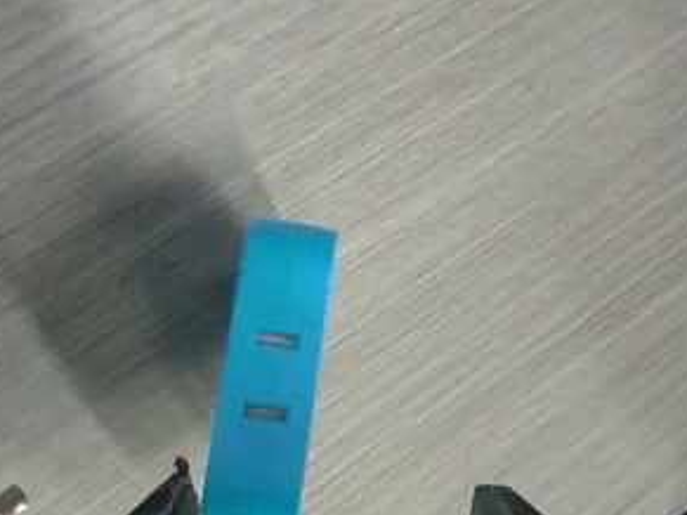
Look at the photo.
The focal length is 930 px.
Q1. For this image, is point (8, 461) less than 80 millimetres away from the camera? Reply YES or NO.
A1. NO.

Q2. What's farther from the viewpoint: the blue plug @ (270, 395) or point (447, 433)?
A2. My answer is point (447, 433).

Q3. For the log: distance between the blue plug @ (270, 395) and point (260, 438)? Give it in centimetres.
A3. roughly 0.7 centimetres

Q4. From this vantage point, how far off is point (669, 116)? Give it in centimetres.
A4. Its depth is about 27.2 centimetres.

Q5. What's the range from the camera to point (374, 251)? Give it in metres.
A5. Close to 0.227 metres.

